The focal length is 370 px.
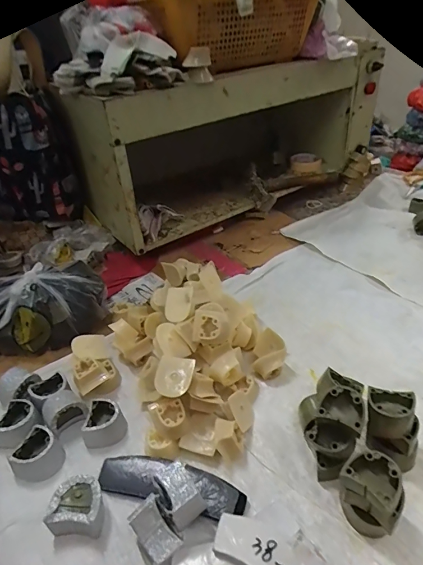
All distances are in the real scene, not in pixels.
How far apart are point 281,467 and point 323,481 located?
0.045 m

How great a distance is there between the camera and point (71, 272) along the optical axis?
2.014 feet

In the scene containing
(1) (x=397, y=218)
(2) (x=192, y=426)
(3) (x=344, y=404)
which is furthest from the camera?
(1) (x=397, y=218)

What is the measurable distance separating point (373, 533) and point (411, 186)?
0.877m

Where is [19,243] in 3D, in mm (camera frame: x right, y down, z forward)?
(-427, -87, 827)

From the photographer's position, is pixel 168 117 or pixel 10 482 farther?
pixel 168 117

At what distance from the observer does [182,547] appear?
1.114 ft

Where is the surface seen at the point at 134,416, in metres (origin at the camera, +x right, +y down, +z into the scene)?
(-0.100, 0.173, 0.481)

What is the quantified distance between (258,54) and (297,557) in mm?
786

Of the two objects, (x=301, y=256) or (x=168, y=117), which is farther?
(x=301, y=256)

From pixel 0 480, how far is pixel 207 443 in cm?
23.2

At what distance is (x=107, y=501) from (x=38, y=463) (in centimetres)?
9.8

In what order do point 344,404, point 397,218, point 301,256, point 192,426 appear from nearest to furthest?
point 344,404
point 192,426
point 301,256
point 397,218

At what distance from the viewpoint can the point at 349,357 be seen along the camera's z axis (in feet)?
1.719

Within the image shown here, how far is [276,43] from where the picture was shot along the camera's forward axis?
0.729 m

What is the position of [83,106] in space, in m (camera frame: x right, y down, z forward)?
(-0.214, -0.294, 0.625)

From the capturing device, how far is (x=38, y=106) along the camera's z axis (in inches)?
26.24

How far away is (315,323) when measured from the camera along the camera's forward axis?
1.901 feet

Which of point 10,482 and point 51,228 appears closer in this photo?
point 10,482

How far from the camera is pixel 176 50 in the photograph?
0.638 meters

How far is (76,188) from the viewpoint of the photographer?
764 millimetres

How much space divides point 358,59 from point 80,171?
0.665 meters

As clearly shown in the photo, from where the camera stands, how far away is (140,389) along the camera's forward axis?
0.493 meters
